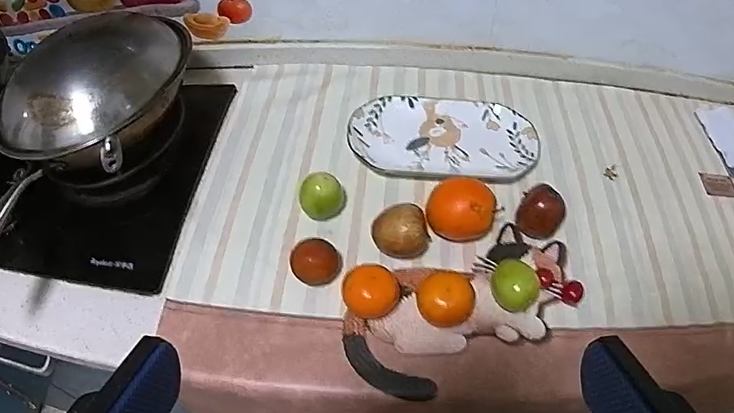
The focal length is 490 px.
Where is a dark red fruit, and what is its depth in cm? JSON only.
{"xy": [314, 260], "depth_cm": 54.5}
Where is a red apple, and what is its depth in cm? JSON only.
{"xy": [540, 210], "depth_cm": 58.4}
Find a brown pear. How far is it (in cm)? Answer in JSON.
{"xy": [399, 230], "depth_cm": 56.4}
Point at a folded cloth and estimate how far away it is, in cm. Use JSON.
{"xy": [727, 135], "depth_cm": 73.6}
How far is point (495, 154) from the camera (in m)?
0.70
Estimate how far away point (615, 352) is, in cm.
10.0
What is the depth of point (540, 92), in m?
0.81
